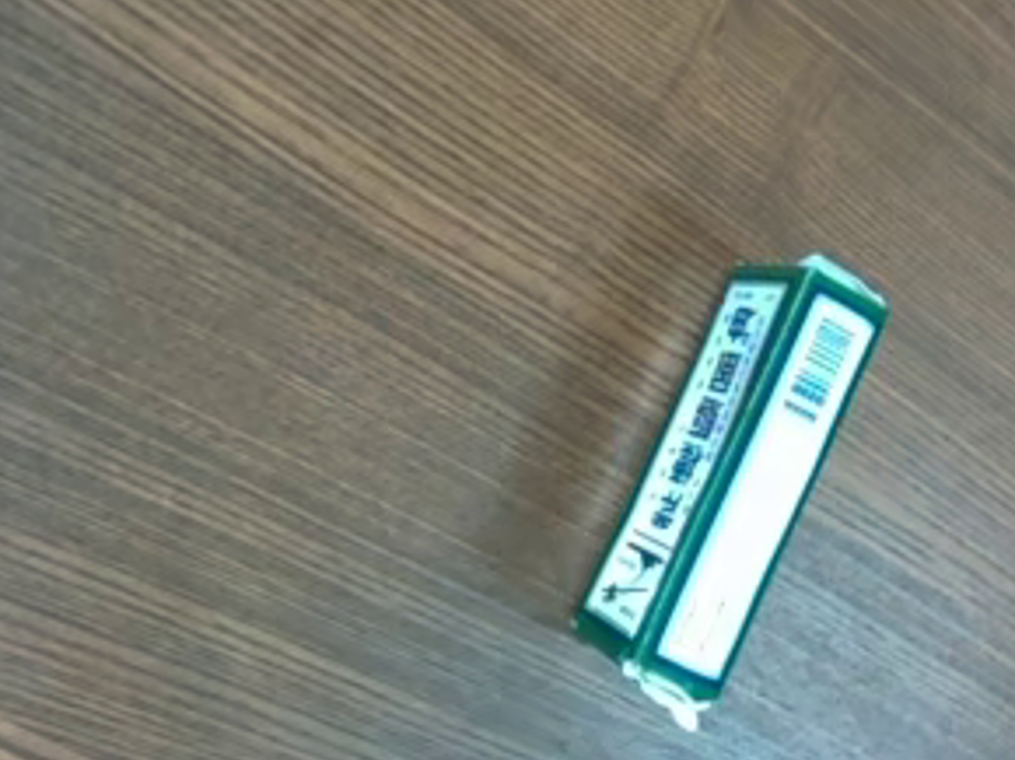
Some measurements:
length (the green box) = 97 mm
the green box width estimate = 35 mm
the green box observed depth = 237 mm
